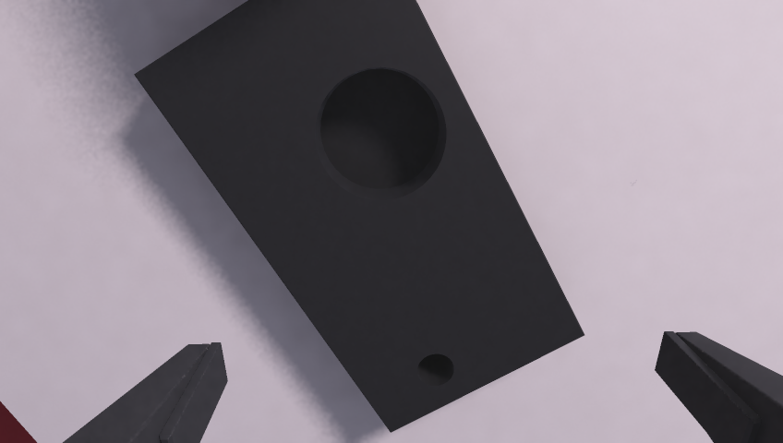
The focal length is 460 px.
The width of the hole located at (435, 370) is 12 millimetres.
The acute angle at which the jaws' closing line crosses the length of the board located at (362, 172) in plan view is 61°.
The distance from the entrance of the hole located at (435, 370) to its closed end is 14 millimetres.
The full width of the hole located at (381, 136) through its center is 37 millimetres.
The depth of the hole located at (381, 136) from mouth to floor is 15 millimetres.
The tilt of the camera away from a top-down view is 17°.
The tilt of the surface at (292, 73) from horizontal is 0°.
